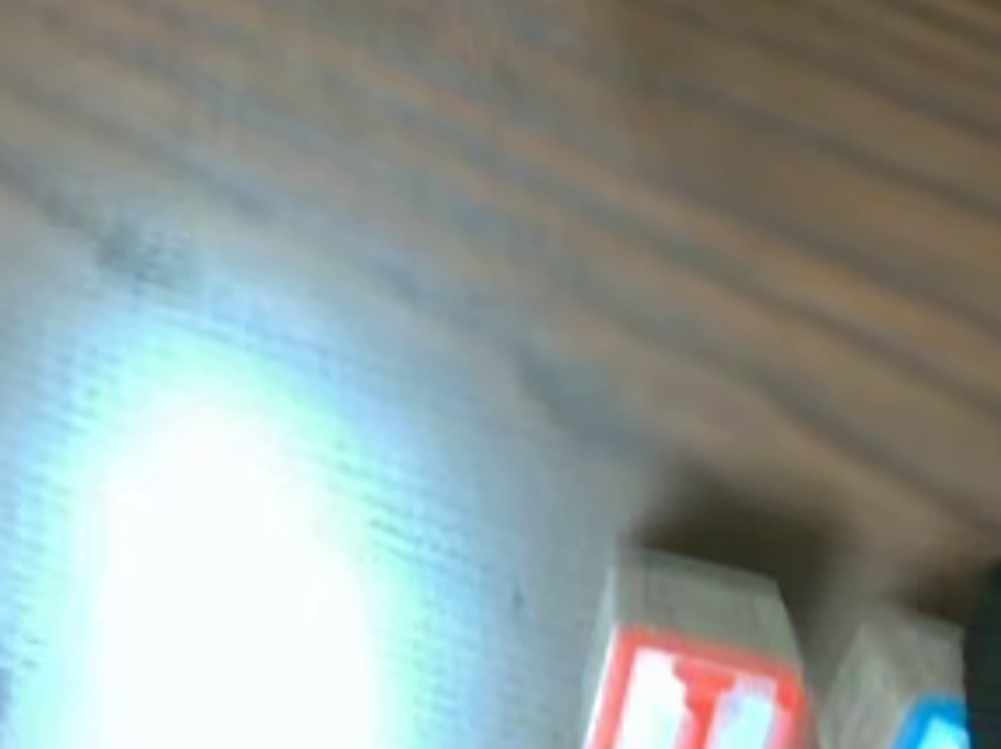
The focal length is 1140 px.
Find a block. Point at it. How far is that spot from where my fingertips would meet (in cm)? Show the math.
Where the fingertips would meet: at (456, 653), depth ≈ 9.5 cm
Block: at (698, 726), depth ≈ 17.6 cm
Forward = object depth - fingertip depth = 17.6 - 9.5 = 8.1 cm
Right of the fingertips ≈ 3.7 cm
Down from the fingertips ≈ 4.1 cm
Total distance = sqrt(forward^2 + right^2 + down^2) = sqrt(8.1^2 + 3.7^2 + 4.1^2) = 9.8 cm
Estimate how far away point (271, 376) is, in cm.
21.0
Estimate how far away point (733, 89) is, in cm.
19.1
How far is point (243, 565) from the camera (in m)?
0.216
